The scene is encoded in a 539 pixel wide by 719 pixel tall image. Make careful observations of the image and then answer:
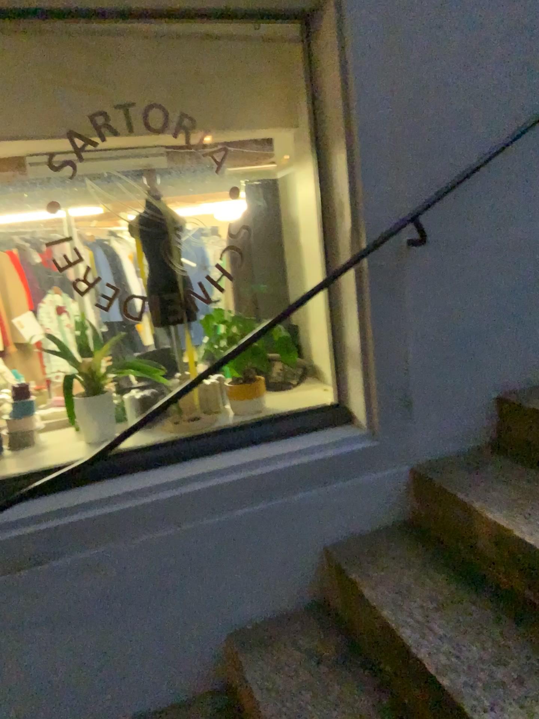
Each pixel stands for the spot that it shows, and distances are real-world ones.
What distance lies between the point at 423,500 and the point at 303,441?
1.37 feet

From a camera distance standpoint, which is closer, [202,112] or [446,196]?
[446,196]

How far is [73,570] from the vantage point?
1562 mm

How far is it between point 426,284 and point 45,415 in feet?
4.32

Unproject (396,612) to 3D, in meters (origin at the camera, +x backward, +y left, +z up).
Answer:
(-1.46, -0.31, -0.64)

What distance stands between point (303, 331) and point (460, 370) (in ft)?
2.18

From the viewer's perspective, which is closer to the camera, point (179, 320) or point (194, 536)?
point (194, 536)

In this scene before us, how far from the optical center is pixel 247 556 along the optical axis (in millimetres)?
1729

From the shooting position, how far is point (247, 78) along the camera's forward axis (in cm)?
195

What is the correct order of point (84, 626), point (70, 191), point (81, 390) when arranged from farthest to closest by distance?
point (70, 191) → point (81, 390) → point (84, 626)

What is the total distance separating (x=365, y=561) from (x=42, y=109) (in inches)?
64.1

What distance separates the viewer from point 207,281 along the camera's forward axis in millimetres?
1791

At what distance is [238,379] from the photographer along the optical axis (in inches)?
81.3

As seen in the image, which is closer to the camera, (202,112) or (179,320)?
(179,320)

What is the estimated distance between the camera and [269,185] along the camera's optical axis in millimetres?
2674

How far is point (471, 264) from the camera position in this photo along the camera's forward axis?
6.03 feet

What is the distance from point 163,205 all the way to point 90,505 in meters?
0.90

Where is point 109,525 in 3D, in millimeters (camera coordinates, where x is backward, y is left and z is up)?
(-1583, 421, -460)

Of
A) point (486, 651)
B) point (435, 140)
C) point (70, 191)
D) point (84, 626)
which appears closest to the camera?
point (486, 651)

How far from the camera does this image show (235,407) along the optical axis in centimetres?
204

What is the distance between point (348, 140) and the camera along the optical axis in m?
1.70

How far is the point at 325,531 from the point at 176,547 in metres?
0.45

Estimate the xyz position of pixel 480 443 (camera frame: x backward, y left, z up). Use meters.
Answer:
(-1.95, -0.69, -0.30)
